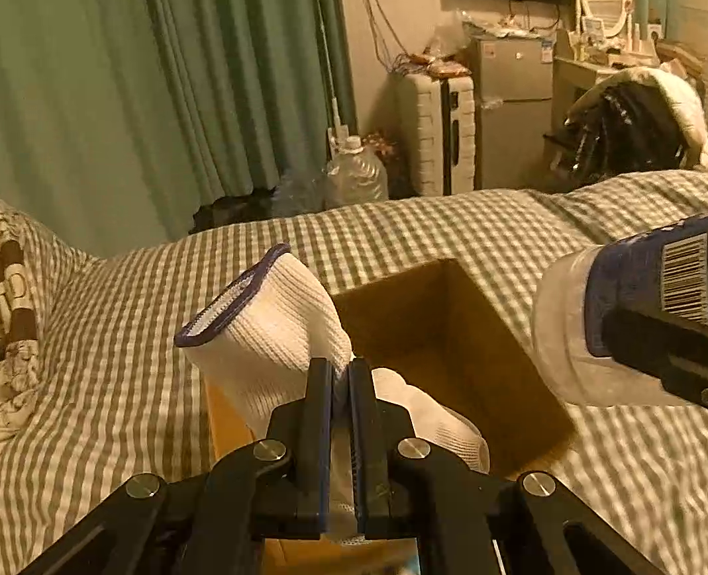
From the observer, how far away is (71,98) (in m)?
0.891

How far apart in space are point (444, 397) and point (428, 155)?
155.4cm

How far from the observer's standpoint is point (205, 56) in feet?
5.639

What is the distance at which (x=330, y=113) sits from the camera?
2042 mm

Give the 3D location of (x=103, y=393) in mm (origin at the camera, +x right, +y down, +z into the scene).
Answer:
(-277, 122, 383)

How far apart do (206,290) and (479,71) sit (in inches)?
62.90

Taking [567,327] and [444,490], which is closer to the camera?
[444,490]

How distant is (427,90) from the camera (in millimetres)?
1545

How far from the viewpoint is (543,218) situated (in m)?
0.542

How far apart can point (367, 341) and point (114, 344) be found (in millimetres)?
321

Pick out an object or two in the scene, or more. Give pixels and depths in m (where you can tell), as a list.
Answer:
- white sock (272, 337): 0.122 m
- tub (583, 344): 0.117 m
- pillow (14, 264): 0.361 m
- water jug (358, 175)
- open cardboard box (457, 344): 0.363 m

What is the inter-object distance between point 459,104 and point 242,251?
1.400 metres

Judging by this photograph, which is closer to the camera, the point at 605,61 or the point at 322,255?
the point at 322,255

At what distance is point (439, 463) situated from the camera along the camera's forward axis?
0.079m

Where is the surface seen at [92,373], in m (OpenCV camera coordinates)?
(-0.307, 0.106, 0.404)

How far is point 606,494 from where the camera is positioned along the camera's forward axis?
0.256m

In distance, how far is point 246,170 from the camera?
2.136m

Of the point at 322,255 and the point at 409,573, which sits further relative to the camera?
the point at 322,255
